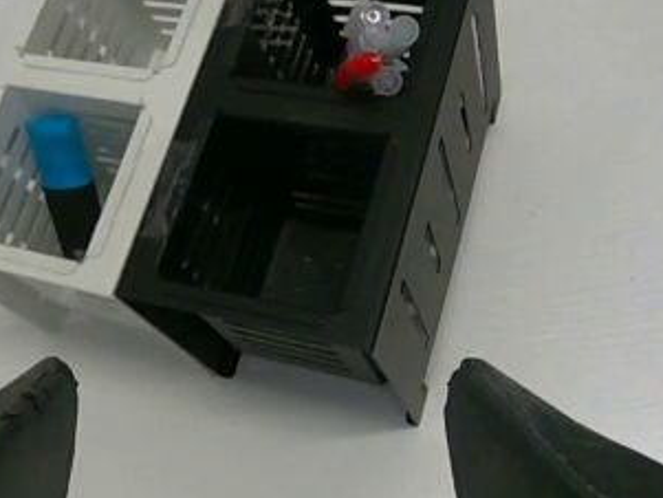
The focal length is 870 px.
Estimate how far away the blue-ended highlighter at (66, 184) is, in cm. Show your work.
True size ≈ 2.6 cm
Opposite edges: (43, 191), (96, 177)
Size in the image = √((96 − 43)² + (191 − 177)²) = 55 px
Depth = focal length × true size / size in the image = 870 × 2.6 / 55 = 41.1 cm
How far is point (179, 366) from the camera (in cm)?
46.0
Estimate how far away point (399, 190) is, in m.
0.322
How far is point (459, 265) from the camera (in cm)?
44.0
